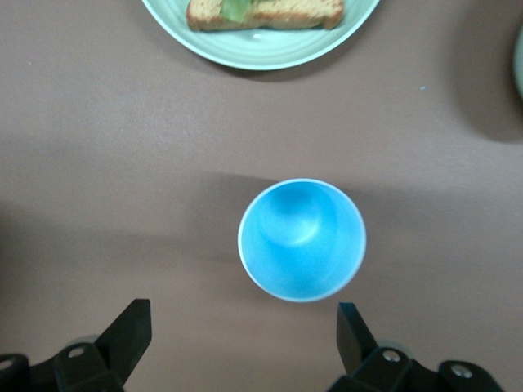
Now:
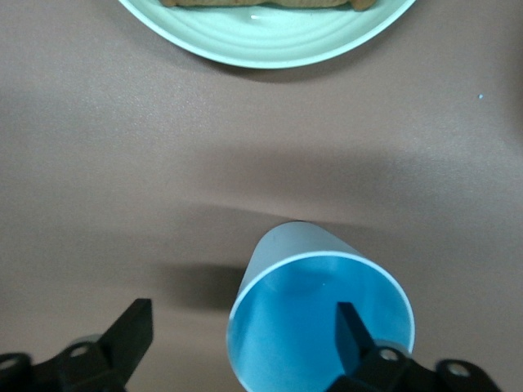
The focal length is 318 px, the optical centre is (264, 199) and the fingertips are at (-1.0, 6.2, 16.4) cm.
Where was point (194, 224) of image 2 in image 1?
[210, 193]
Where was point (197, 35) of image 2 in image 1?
[214, 49]
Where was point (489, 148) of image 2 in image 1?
[432, 126]
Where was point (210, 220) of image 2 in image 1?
[223, 186]
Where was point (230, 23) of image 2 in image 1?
[238, 41]
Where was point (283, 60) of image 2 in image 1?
[275, 64]
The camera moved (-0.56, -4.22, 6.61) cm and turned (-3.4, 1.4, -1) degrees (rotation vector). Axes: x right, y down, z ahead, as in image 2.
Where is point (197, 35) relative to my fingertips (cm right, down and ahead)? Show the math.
Match in image 1: (214, 49)
Lens distortion: small
Corrected for the turn = (214, 49) rotated by (3.4, -1.4, 1) degrees = (207, 24)
Disparity in y = 24 − 35 = -11 px
Pixels from centre = 24 − 199 = -175 px
Depth = (focal length × move down − pixels from centre × move ahead) ÷ disparity = (318 × (-4.22) − (-175) × 6.61) ÷ (-11) = (-1341.96 − (-1156.75)) ÷ (-11) = -185.21 ÷ (-11) = 16.8 cm
Right of the camera ≈ -3.6 cm
Down from the camera ≈ -8.8 cm
Offset = (right, down, depth) − fingertips = (-3.6, -8.8, 16.8) − (-1.0, 6.2, 16.4) = (-2.6, -15.0, 0.4) cm
Between the fingers? no
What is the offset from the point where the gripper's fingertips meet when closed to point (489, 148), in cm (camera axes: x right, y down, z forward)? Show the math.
Match in image 1: (432, 126)
Lens distortion: small
Corrected for the turn = (432, 126) rotated by (3.4, -1.4, 1) degrees = (426, 110)
Disparity in x = 426 − 489 = -63 px
Pixels from centre = 426 − 264 = 162 px
Depth = (focal length × move right − pixels from centre × move ahead) ÷ disparity = (318 × (-0.56) − 162 × 6.61) ÷ (-63) = (-178.08 − 1070.82) ÷ (-63) = -1248.9 ÷ (-63) = 19.8 cm
Right of the camera ≈ 14.2 cm
Down from the camera ≈ -3.2 cm
Offset = (right, down, depth) − fingertips = (14.2, -3.2, 19.8) − (-1.0, 6.2, 16.4) = (15.2, -9.4, 3.4) cm
Between the fingers? no
